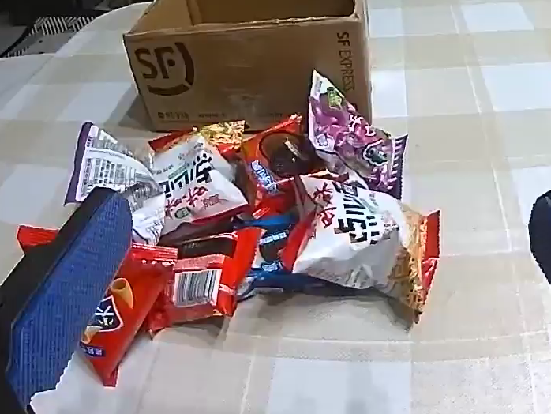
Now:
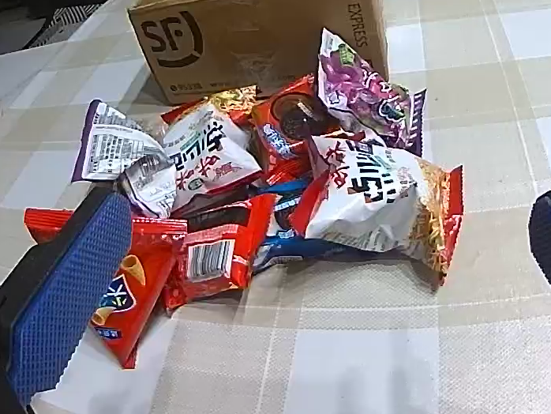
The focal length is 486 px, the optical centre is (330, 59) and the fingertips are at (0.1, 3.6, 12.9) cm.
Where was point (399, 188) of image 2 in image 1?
[382, 230]
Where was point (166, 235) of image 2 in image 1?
[155, 260]
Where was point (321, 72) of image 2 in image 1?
[311, 114]
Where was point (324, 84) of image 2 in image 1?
[313, 126]
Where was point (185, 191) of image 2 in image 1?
[172, 219]
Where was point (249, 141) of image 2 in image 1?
[236, 175]
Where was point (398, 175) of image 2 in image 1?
[382, 218]
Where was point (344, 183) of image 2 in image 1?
[331, 223]
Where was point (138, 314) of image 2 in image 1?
[123, 335]
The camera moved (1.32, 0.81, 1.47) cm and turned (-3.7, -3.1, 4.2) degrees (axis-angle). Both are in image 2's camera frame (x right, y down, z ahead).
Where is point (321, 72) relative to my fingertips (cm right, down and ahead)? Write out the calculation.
In image 1: (311, 114)
Lens distortion: small
Corrected for the turn = (311, 114) rotated by (3.7, 3.1, -4.2) degrees = (340, 83)
Disparity in x = 340 - 321 = 19 px
Pixels from centre = 340 - 330 = 10 px
Depth = (focal length * move right - pixels from centre * move ahead) / disparity = (486 * 1.32 - 10 * 1.47) / 19 = (641.52 - 14.7) / 19 = 626.82 / 19 = 33.0 cm
Right of the camera = (x - centre x) * depth / focal length = (321 - 330) * 33.0 / 486 = -0.6 cm
Down from the camera = (y - centre y) * depth / focal length = (72 - 59) * 33.0 / 486 = 0.9 cm
From the fingertips = (right, down, depth) - fingertips = (-0.6, 0.9, 33.0) - (0.1, 3.6, 12.9) = (-0.7, -2.7, 20.1) cm
Is that point where the fingertips would close? no
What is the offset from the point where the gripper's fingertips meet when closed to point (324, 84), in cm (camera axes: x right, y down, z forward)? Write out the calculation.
In image 1: (313, 126)
Lens distortion: small
Corrected for the turn = (313, 126) rotated by (3.7, 3.1, -4.2) degrees = (343, 94)
Disparity in x = 343 - 324 = 19 px
Pixels from centre = 343 - 330 = 13 px
Depth = (focal length * move right - pixels from centre * move ahead) / disparity = (486 * 1.32 - 13 * 1.47) / 19 = (641.52 - 19.11) / 19 = 622.41 / 19 = 32.8 cm
Right of the camera = (x - centre x) * depth / focal length = (324 - 330) * 32.8 / 486 = -0.4 cm
Down from the camera = (y - centre y) * depth / focal length = (84 - 59) * 32.8 / 486 = 1.7 cm
From the fingertips = (right, down, depth) - fingertips = (-0.4, 1.7, 32.8) - (0.1, 3.6, 12.9) = (-0.5, -1.9, 19.9) cm
Is that point where the fingertips would close? no
